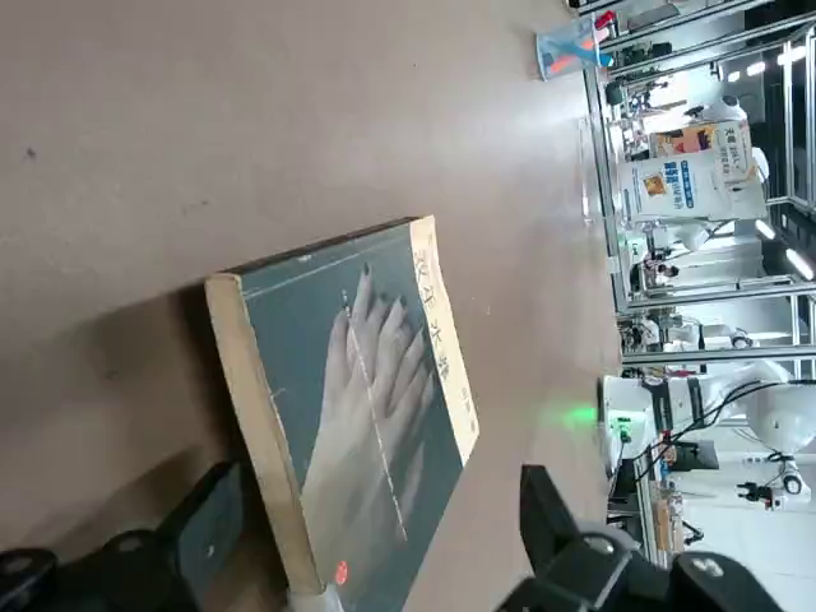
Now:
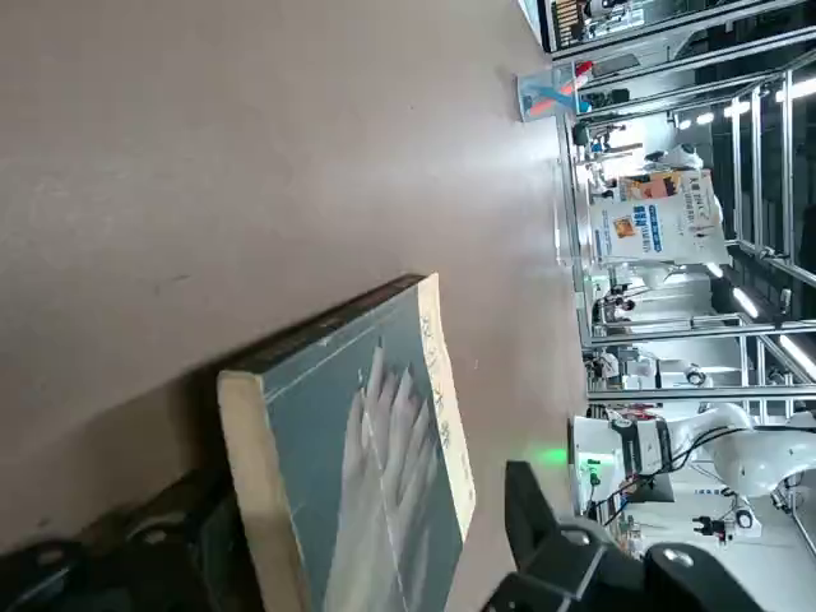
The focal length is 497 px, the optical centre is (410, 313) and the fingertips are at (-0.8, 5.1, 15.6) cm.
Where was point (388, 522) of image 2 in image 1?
[377, 429]
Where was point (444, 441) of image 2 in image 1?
[442, 372]
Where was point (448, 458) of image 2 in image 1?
[446, 388]
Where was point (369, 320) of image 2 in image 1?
[354, 247]
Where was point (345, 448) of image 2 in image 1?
[328, 355]
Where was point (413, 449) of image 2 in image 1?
[406, 371]
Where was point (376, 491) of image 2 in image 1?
[363, 399]
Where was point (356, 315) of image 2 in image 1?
[341, 241]
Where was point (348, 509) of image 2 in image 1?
[332, 407]
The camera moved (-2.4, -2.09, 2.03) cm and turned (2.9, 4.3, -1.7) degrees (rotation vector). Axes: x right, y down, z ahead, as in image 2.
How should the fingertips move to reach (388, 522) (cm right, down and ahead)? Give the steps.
Match in image 1: (377, 429)
Lens distortion: small
With the camera's turn undone = (377, 429) rotated by (-2.9, -4.3, 1.7) degrees = (335, 455)
Shift in y = 455 − 522 = -67 px
Pixels from centre = 455 − 313 = 142 px
Depth = (focal length × move down − pixels from centre × move ahead) ÷ shift = (497 × (-2.09) − 142 × 2.03) ÷ (-67) = (-1038.73 − 288.26) ÷ (-67) = -1326.99 ÷ (-67) = 19.8 cm
Right of the camera = (x − centre x) × depth ÷ focal length = (388 − 410) × 19.8 ÷ 497 = -0.9 cm
Down from the camera = (y − centre y) × depth ÷ focal length = (522 − 313) × 19.8 ÷ 497 = 8.3 cm
Offset = (right, down, depth) − fingertips = (-0.9, 8.3, 19.8) − (-0.8, 5.1, 15.6) = (-0.1, 3.2, 4.2) cm
Between the fingers? no
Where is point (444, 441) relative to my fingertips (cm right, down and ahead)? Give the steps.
Match in image 1: (442, 372)
Lens distortion: small
With the camera's turn undone = (442, 372) rotated by (-2.9, -4.3, 1.7) degrees = (403, 398)
Shift in y = 398 − 441 = -43 px
Pixels from centre = 398 − 313 = 85 px
Depth = (focal length × move down − pixels from centre × move ahead) ÷ shift = (497 × (-2.09) − 85 × 2.03) ÷ (-43) = (-1038.73 − 172.55) ÷ (-43) = -1211.28 ÷ (-43) = 28.2 cm
Right of the camera = (x − centre x) × depth ÷ focal length = (444 − 410) × 28.2 ÷ 497 = 1.9 cm
Down from the camera = (y − centre y) × depth ÷ focal length = (441 − 313) × 28.2 ÷ 497 = 7.3 cm
Offset = (right, down, depth) − fingertips = (1.9, 7.3, 28.2) − (-0.8, 5.1, 15.6) = (2.7, 2.2, 12.6) cm
Between the fingers? no
